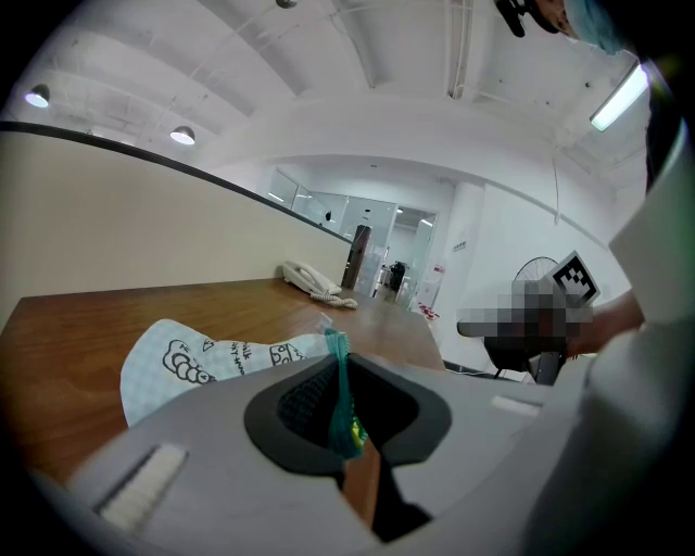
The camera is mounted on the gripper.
> Which is farther from the spot the photo was taken from, pixel (282, 150) or pixel (300, 220)?
1) pixel (300, 220)
2) pixel (282, 150)
2
> Distance from camera: which is greater, pixel (226, 306) or pixel (362, 238)?
1) pixel (362, 238)
2) pixel (226, 306)
1
> What distance separates pixel (283, 153) from the camera?
1) 2.33m
2) 1.08m
3) 5.05m
1
> How far away does pixel (358, 323) sit from the point where this was shot?
1) 0.83m
2) 0.43m
3) 3.05m
4) 1.59m
2
> how far away is pixel (268, 153) from the camera in this shot
1) 4.62m
2) 1.29m
3) 2.44m
4) 8.73m
3
